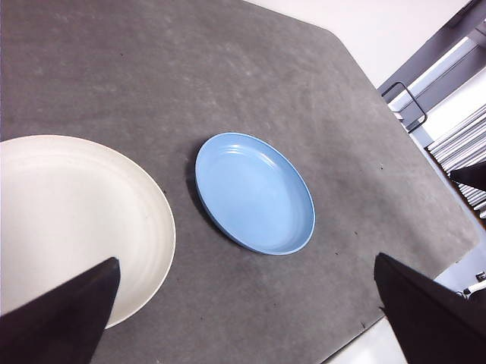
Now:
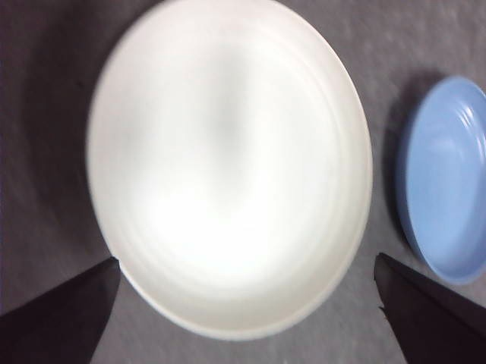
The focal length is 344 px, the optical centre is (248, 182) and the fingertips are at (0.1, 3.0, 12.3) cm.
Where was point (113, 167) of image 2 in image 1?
out of view
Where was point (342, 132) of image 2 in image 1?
[142, 190]
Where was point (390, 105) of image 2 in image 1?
[184, 165]
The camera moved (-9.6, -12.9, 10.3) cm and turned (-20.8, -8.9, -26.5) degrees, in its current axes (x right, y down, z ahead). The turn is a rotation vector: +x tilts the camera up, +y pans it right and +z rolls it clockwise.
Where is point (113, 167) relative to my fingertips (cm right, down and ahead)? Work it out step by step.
Match in image 1: out of view, so can't triangulate
Depth by eye ≈ 18.9 cm
Right of the camera = (x - centre x) * depth / focal length = (113 - 248) * 18.9 / 344 = -7.4 cm
Down from the camera = (y - centre y) * depth / focal length = (167 - 182) * 18.9 / 344 = -0.8 cm
From the fingertips = (right, down, depth) - fingertips = (-7.4, -0.8, 18.9) - (0.1, 3.0, 12.3) = (-7.5, -3.8, 6.6) cm
Is that point where the fingertips would close? no
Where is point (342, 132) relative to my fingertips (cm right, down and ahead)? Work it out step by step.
Match in image 1: (142, 190)
Lens distortion: small
With the camera's turn undone = (142, 190) rotated by (20.8, 8.9, 26.5) degrees = (228, 27)
Parallax in x = 228 - 342 = -114 px
Pixels from centre = 228 - 248 = -20 px
Depth = (focal length * move right - pixels from centre * move ahead) / parallax = (344 * (-9.6) - (-20) * 10.3) / (-114) = (-3302.4 - (-206)) / (-114) = -3096.4 / (-114) = 27.2 cm
Right of the camera = (x - centre x) * depth / focal length = (342 - 248) * 27.2 / 344 = 7.4 cm
Down from the camera = (y - centre y) * depth / focal length = (132 - 182) * 27.2 / 344 = -4.0 cm
From the fingertips = (right, down, depth) - fingertips = (7.4, -4.0, 27.2) - (0.1, 3.0, 12.3) = (7.3, -7.0, 14.9) cm
Is that point where the fingertips would close? no
